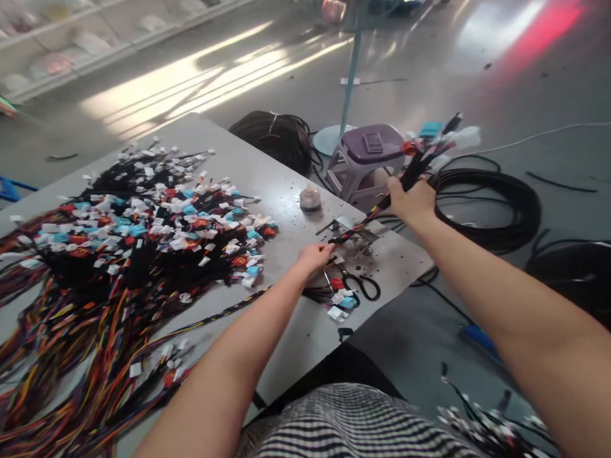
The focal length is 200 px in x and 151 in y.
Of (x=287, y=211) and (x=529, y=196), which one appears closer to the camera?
(x=287, y=211)

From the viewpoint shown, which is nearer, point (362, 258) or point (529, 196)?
point (362, 258)

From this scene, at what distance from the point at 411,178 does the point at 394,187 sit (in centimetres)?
3.5

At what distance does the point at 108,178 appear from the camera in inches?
24.91

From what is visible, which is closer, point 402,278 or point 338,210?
point 402,278

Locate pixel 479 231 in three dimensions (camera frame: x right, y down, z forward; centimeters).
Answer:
(115.0, 1.9, 140.1)

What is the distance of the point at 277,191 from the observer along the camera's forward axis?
2.189ft

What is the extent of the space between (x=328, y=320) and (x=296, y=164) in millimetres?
1319

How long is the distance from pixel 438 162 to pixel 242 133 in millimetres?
1718

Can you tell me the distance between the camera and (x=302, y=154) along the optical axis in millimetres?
1372

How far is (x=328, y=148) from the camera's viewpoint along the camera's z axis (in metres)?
1.553

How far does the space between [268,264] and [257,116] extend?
1.534m

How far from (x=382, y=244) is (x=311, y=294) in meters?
0.268

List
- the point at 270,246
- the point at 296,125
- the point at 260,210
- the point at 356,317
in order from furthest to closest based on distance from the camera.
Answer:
the point at 296,125 > the point at 260,210 > the point at 270,246 > the point at 356,317

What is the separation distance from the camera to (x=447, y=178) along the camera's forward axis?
1464 millimetres

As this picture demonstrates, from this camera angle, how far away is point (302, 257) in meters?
0.439

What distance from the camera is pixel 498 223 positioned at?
1370mm

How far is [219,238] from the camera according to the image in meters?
0.539

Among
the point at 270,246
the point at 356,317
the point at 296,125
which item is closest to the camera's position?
the point at 356,317

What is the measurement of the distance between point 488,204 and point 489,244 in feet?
1.142

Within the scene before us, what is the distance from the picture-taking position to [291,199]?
647mm

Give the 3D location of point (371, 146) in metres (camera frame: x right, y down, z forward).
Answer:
(0.331, -0.550, 1.038)

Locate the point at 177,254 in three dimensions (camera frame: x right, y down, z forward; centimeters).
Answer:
(-32.5, 8.5, 48.8)
